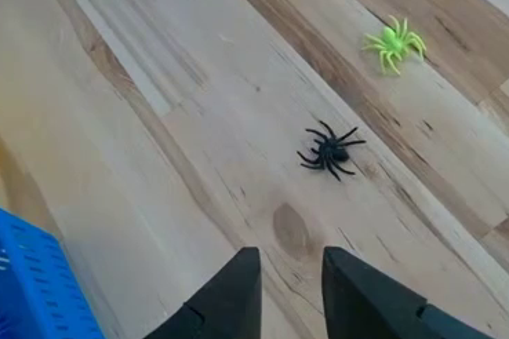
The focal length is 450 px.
- Would rotating the camera to the left push the black spider at [333, 155] further from the centre of view?
- yes
- Splitting the photo down the middle, which half would be wrong to throw away if the black spider at [333, 155] is needed, left or right?
- right
